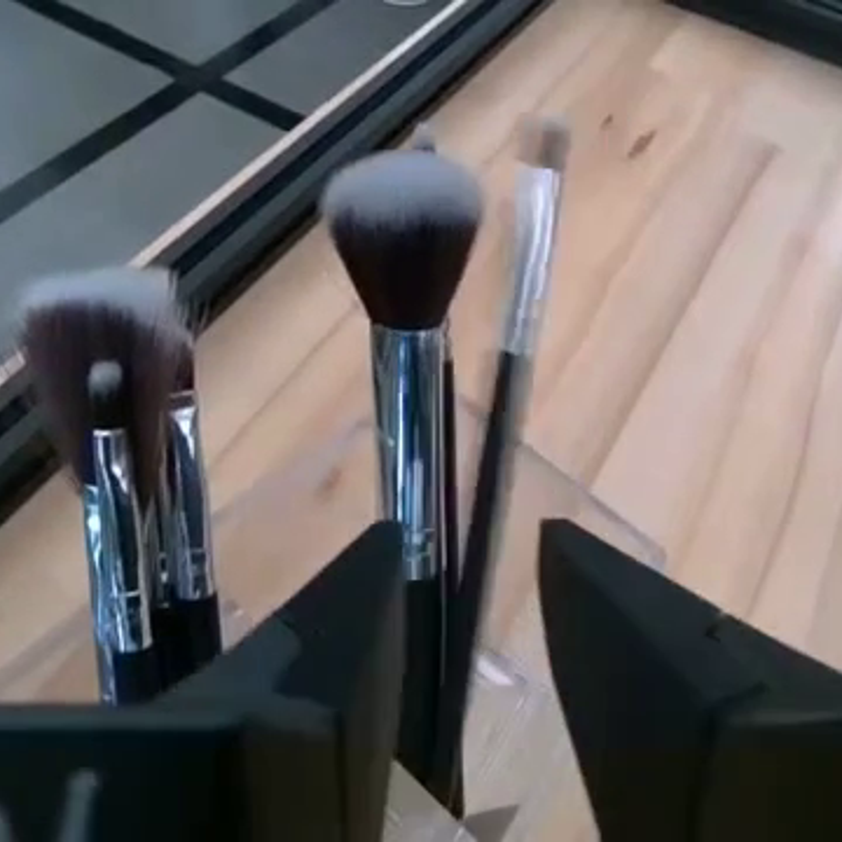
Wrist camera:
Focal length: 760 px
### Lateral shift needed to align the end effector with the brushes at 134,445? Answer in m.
Left: 0.047 m.

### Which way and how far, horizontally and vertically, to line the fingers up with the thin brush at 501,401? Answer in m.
Right: 0.006 m, up: 0.014 m.

